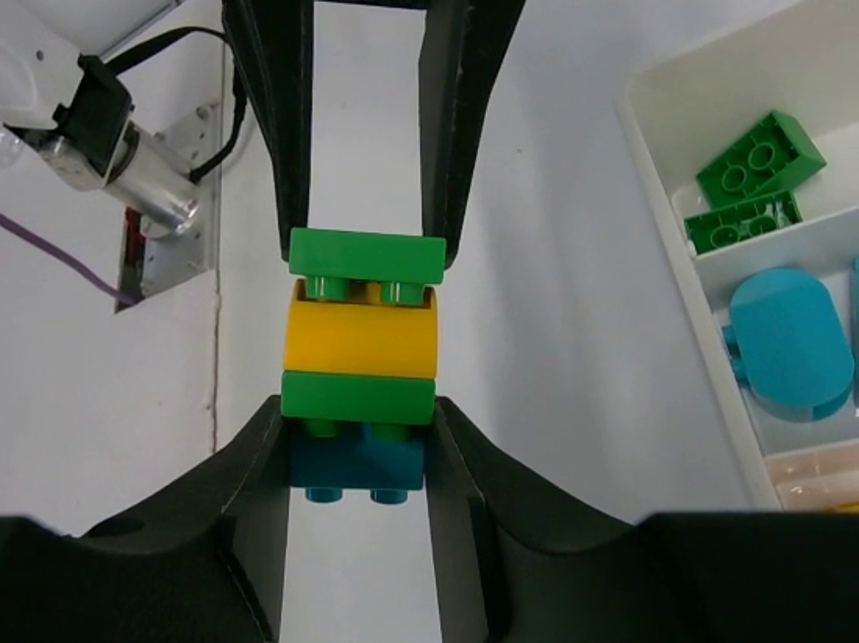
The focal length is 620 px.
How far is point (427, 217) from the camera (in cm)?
15.2
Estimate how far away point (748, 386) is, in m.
0.27
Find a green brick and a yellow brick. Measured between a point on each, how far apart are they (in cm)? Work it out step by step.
Green brick: at (313, 395), depth ≈ 12.6 cm
Yellow brick: at (356, 336), depth ≈ 12.6 cm
Difference across the image ≈ 1.5 cm
Depth difference = 12.6 − 12.6 = 0.0 cm
Distance = √(difference across the image² + depth difference²) = √(1.5² + 0.0²) = 1.5 cm
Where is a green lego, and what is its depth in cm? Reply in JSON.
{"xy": [773, 156], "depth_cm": 29.3}
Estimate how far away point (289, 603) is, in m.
0.39
